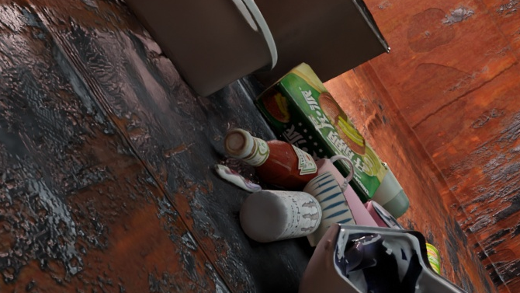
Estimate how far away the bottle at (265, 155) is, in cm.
92.3
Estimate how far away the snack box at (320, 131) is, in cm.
117.0
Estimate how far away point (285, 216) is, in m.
0.819
